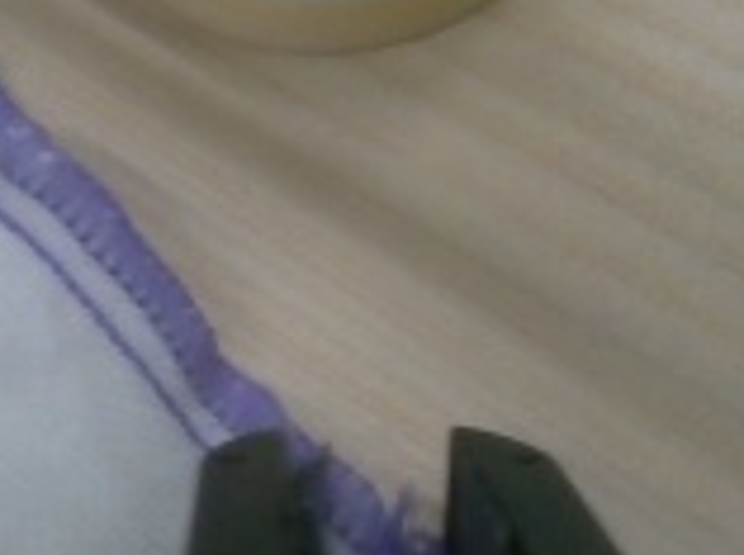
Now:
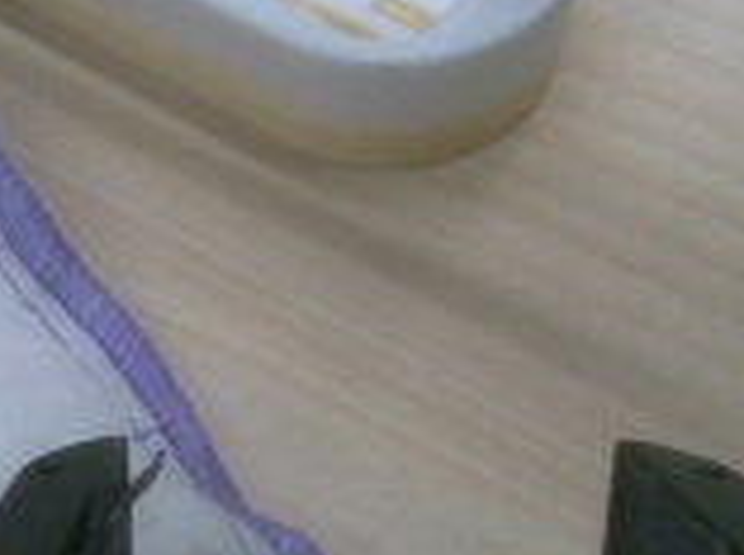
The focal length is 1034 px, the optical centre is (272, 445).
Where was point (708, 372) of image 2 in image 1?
[705, 349]
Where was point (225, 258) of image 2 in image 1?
[86, 159]
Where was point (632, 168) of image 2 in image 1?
[635, 68]
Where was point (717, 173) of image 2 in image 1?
out of view
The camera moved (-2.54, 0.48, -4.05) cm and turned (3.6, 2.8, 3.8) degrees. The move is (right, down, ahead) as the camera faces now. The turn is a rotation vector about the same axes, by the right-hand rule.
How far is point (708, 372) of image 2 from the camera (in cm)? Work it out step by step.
In image 1: (705, 349)
Lens distortion: small
Without the rotation = (705, 349) rotated by (-3.6, -2.8, -3.8) degrees = (640, 389)
Parallax in x = 640 - 708 = -68 px
Pixels from centre = 640 - 272 = 368 px
Depth = (focal length × move right - pixels from centre × move ahead) / parallax = (1034 × (-2.54) - 368 × (-4.05)) / (-68) = (-2626.36 - (-1490.4)) / (-68) = -1135.96 / (-68) = 16.7 cm
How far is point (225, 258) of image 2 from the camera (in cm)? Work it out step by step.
In image 1: (86, 159)
Lens distortion: small
Without the rotation = (86, 159) rotated by (-3.6, -2.8, -3.8) degrees = (20, 240)
Parallax in x = 20 - 225 = -205 px
Pixels from centre = 20 - 272 = -252 px
Depth = (focal length × move right - pixels from centre × move ahead) / parallax = (1034 × (-2.54) - (-252) × (-4.05)) / (-205) = (-2626.36 - 1020.6) / (-205) = -3646.96 / (-205) = 17.8 cm
